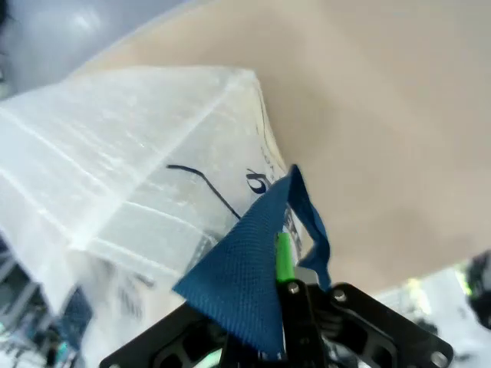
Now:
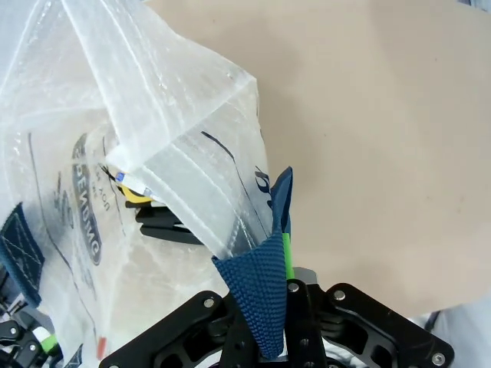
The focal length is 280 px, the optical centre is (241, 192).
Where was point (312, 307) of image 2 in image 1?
on the gripper
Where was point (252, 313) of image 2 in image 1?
on the gripper
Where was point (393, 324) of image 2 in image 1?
on the gripper
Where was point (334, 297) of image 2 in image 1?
on the gripper
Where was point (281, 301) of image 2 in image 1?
on the gripper
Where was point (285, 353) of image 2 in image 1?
on the gripper
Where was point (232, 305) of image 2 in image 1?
on the gripper
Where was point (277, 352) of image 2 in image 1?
on the gripper
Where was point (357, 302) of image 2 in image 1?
on the gripper
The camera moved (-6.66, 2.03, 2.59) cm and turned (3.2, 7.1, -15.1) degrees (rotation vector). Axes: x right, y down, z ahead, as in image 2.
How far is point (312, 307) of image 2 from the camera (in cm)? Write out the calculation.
In image 1: it moves with the camera, so can't triangulate
Depth by eye ≈ 9.2 cm
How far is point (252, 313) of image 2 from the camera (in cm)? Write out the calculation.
In image 1: it moves with the camera, so can't triangulate
Depth by eye ≈ 8.3 cm
